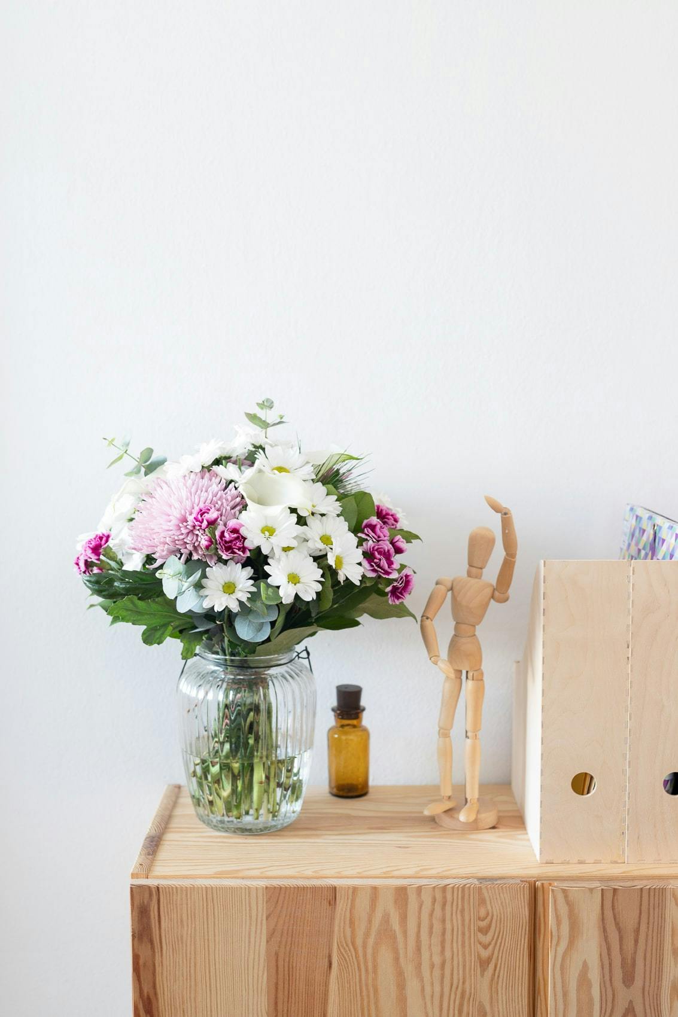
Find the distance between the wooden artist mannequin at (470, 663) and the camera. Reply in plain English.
The picture puts the wooden artist mannequin at (470, 663) at a depth of 1.48 metres.
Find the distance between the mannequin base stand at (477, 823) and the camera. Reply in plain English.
The picture puts the mannequin base stand at (477, 823) at a depth of 1.47 metres.
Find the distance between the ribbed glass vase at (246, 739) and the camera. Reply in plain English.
The picture puts the ribbed glass vase at (246, 739) at a depth of 1.43 metres.
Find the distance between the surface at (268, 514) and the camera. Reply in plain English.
The picture puts the surface at (268, 514) at a depth of 1.34 metres.
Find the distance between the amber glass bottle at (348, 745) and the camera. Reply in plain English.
The picture puts the amber glass bottle at (348, 745) at a depth of 1.55 metres.
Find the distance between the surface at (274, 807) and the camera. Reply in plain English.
The picture puts the surface at (274, 807) at a depth of 1.45 metres.
